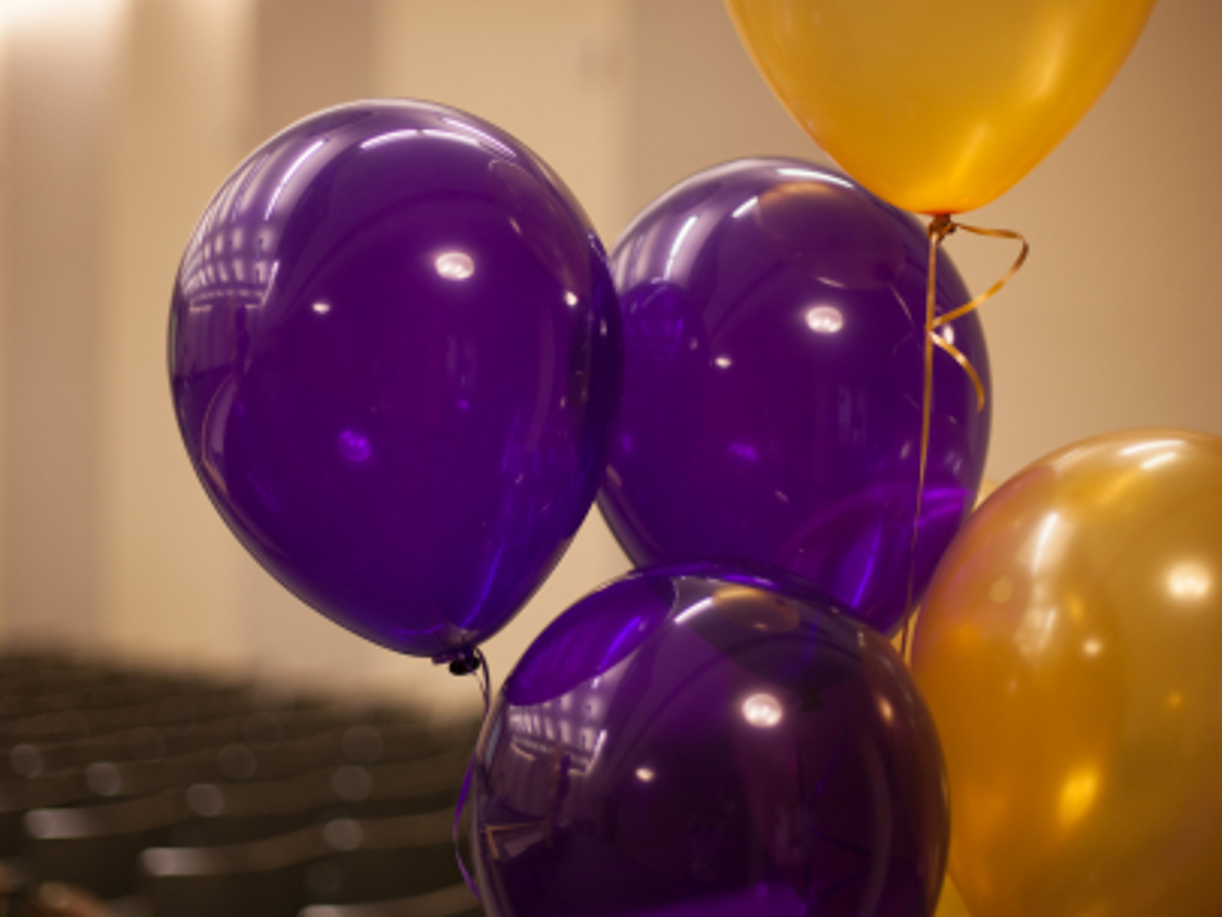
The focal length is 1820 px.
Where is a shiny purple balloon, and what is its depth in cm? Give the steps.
Pixel: (399, 369)
Edge pixels: (363, 104), (435, 653)
Size in pixels = sqrt((435 - 363)**2 + (653 - 104)**2) = 554 px
Physical size ~ 33.0 cm
Depth = focal length * physical size / size in pixels = 1820 * 33.0 / 554 = 108.4 cm
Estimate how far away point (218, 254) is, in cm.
108.6
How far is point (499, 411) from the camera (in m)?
1.076
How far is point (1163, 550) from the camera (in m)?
1.083
